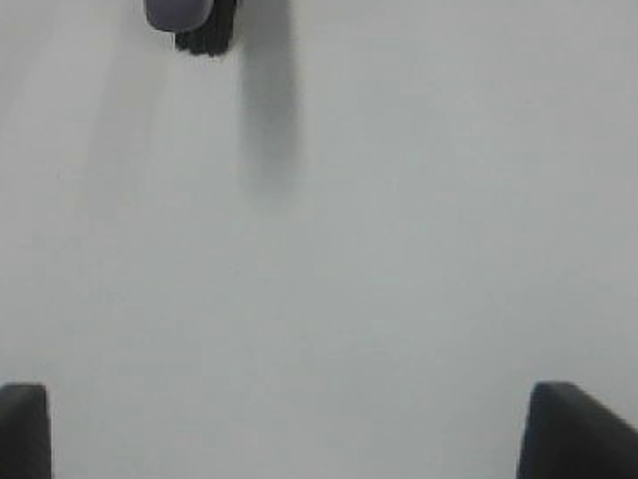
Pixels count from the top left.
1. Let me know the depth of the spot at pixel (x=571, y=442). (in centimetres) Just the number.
10.5
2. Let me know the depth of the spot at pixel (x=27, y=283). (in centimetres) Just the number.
42.0
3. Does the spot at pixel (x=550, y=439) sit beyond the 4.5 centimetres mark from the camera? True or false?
true
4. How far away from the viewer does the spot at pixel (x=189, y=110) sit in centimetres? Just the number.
49.8
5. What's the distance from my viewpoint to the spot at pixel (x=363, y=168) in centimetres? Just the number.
47.4
